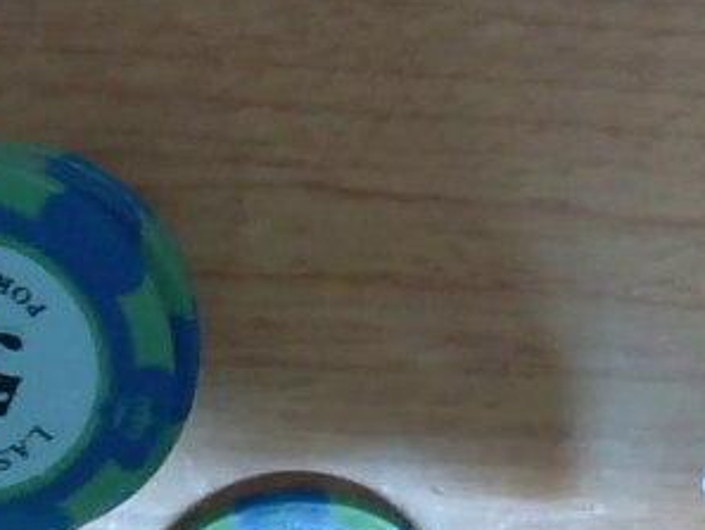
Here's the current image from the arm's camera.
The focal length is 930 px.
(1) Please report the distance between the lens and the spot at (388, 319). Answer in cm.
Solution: 10.3
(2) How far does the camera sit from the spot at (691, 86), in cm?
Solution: 10.2
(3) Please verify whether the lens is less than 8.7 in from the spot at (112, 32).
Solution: Yes.
